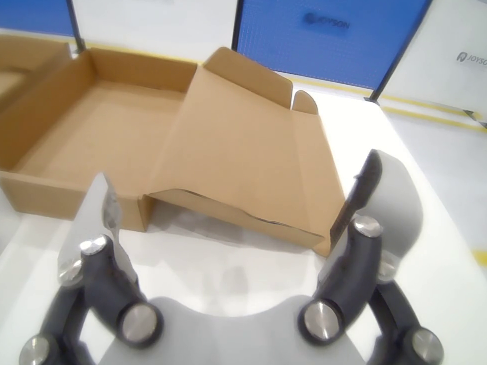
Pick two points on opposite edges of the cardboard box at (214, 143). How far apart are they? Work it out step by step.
True size ≈ 49.3 cm
Endpoints: (0, 114), (332, 159)
Size in the image = √((332 - 0)² + (159 - 114)²) = 335 px
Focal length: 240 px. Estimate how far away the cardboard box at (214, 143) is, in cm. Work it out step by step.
Distance from the camera = focal length × true size / size in the image = 240 × 49.3 / 335 = 35.3 cm
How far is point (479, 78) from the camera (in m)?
2.306
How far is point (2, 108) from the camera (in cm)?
31.4
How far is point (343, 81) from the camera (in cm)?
242.2
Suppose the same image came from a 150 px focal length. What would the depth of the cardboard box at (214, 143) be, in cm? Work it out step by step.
Distance from the camera = focal length × true size / size in the image = 150 × 49.3 / 335 = 22.1 cm
